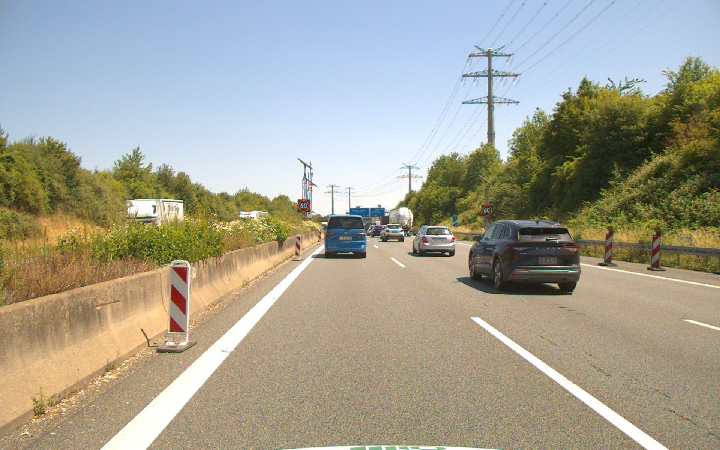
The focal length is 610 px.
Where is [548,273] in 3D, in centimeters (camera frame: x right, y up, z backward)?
(397, -108, -1313)

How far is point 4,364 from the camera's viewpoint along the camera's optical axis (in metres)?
4.48

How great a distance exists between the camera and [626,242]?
2790 centimetres

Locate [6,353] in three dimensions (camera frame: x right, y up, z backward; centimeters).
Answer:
(-273, -96, -460)

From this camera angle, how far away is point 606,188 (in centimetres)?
4886

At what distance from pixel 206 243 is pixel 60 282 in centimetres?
600

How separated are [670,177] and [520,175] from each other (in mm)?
29414

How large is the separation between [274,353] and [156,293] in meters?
2.04

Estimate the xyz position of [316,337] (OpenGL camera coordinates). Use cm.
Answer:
(-66, -148, -812)

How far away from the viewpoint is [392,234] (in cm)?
5354

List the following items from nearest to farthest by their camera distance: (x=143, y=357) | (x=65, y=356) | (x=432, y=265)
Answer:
(x=65, y=356)
(x=143, y=357)
(x=432, y=265)

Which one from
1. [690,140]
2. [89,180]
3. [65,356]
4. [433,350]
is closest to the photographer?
[65,356]

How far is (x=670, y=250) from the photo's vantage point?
70.3 ft

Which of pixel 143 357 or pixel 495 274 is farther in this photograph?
pixel 495 274

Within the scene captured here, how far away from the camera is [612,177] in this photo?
1801 inches

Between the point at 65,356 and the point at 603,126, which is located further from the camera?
the point at 603,126

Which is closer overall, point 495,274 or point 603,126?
point 495,274

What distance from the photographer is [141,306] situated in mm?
7516

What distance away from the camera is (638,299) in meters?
12.4

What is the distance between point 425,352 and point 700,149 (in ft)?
106

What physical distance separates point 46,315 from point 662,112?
45.2 metres

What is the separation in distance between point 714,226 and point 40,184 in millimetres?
53523

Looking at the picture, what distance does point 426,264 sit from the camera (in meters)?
22.6
